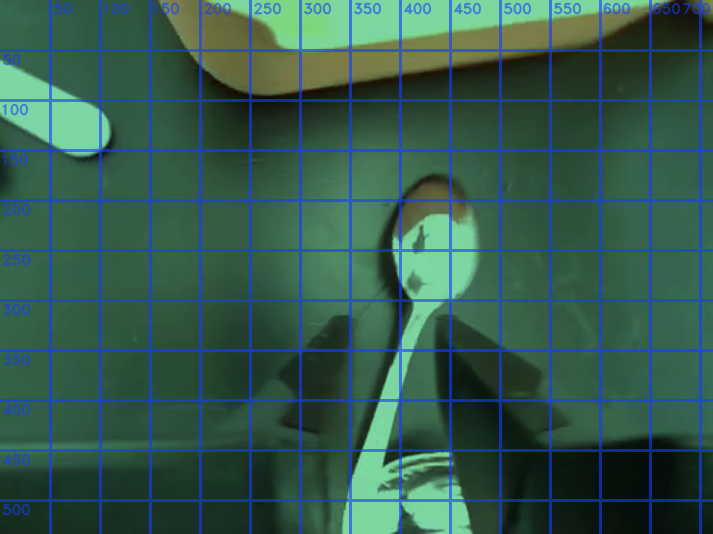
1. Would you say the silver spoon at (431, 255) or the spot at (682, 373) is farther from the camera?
The spot at (682, 373)
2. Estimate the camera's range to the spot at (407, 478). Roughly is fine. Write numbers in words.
Seventeen centimetres
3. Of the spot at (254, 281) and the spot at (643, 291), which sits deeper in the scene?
The spot at (643, 291)
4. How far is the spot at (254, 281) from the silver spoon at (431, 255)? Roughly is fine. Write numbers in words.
Six centimetres
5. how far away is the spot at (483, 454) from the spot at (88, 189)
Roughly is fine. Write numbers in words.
Sixteen centimetres
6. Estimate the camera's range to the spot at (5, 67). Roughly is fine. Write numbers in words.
Sixteen centimetres
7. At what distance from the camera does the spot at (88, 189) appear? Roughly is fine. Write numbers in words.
Seventeen centimetres
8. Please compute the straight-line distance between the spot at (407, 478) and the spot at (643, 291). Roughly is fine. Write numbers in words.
Thirteen centimetres
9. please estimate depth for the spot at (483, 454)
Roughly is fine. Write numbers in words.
Eight centimetres
